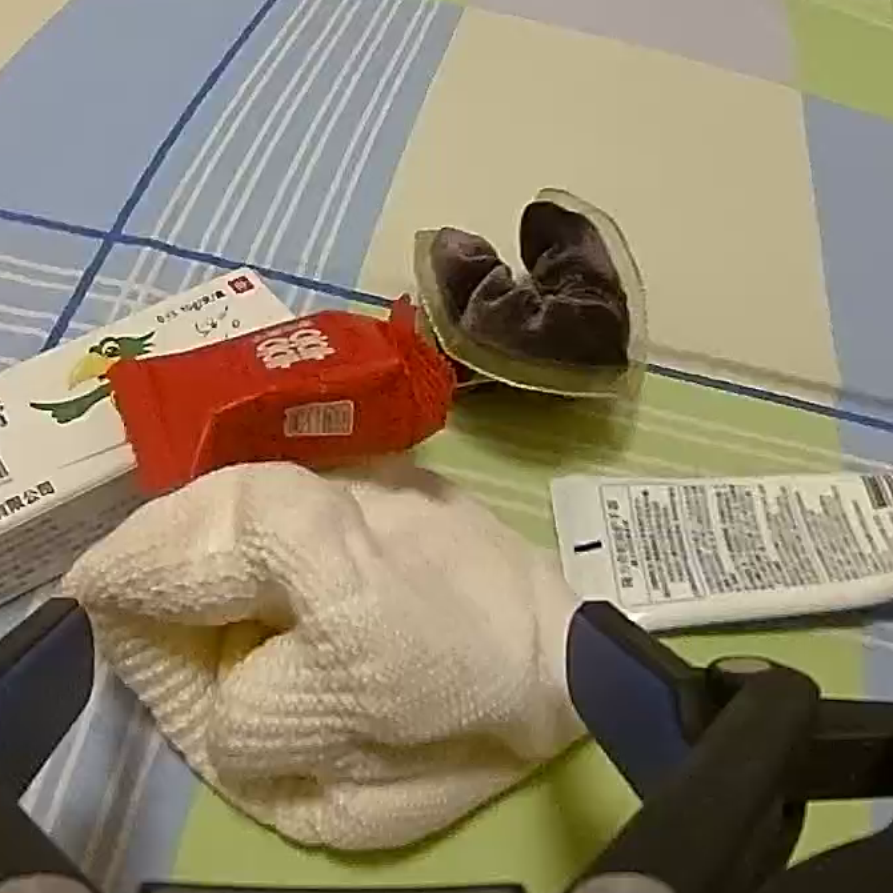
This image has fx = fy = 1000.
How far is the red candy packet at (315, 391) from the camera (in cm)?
19.8
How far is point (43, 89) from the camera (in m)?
0.32
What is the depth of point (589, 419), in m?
0.25
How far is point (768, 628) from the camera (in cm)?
21.4
